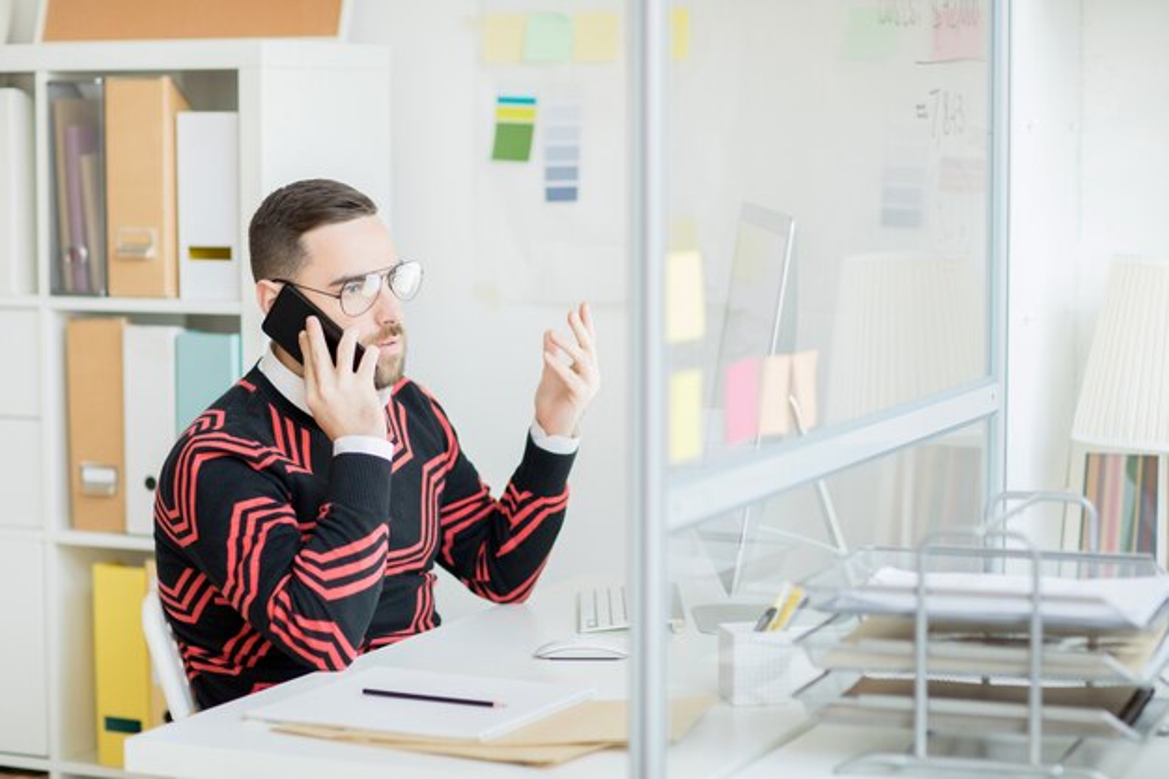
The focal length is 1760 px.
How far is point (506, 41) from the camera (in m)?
3.549
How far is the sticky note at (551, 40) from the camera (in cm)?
349.8
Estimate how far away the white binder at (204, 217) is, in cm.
339.6
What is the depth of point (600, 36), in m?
3.457
